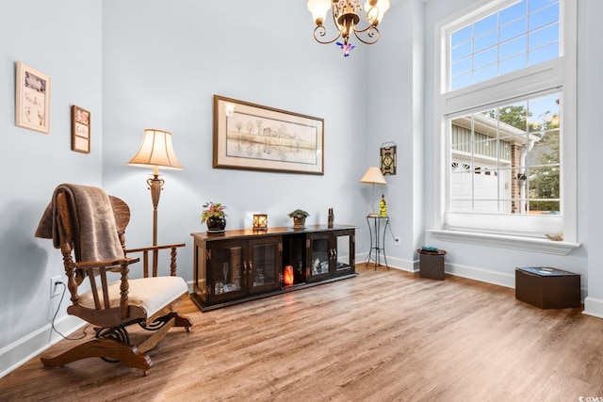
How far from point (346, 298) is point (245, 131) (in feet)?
7.24

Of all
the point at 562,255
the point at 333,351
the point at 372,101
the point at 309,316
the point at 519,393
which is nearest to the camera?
the point at 519,393

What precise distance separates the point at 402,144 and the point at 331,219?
61.9 inches

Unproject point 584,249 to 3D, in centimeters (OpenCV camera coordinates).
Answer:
(281, 48, 277)

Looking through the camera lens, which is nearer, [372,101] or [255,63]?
[255,63]

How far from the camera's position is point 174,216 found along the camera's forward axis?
9.60 feet

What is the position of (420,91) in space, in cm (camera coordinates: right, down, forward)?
(174, -159, 407)

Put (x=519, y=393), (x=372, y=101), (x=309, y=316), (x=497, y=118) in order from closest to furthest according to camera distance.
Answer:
(x=519, y=393), (x=309, y=316), (x=497, y=118), (x=372, y=101)

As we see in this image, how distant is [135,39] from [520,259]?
4.72 m

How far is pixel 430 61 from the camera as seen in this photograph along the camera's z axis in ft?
13.3

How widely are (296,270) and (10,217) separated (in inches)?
98.8

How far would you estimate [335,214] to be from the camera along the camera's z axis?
13.8 ft

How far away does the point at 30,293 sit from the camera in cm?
179

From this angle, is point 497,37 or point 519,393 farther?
point 497,37

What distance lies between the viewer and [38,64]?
184 centimetres

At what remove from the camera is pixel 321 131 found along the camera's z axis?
4023 millimetres

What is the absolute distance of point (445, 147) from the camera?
3949mm

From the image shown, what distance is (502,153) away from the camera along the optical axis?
11.4 ft

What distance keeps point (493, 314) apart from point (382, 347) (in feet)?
4.14

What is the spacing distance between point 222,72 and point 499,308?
377cm

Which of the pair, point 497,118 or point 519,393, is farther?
point 497,118

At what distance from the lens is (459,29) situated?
3.87m

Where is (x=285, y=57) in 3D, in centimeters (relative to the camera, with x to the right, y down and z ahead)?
(-22, -189, 368)
